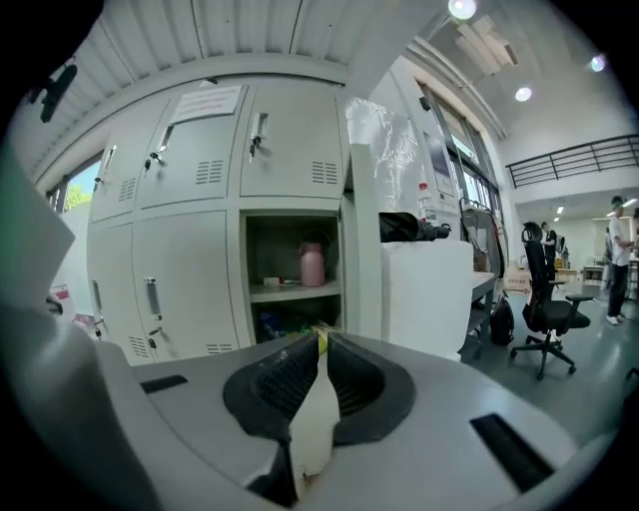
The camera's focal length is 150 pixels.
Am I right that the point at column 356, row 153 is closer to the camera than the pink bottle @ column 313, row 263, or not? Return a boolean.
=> True
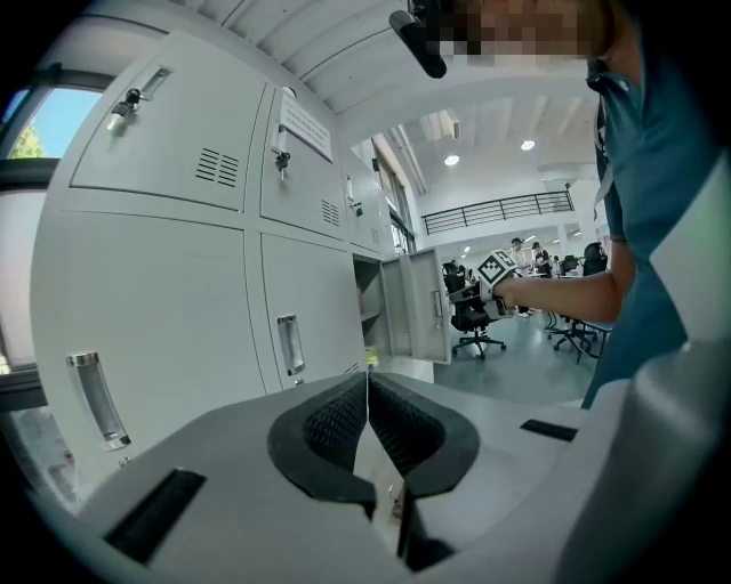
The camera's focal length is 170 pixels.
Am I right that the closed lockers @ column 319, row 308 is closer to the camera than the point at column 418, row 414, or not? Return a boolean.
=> False
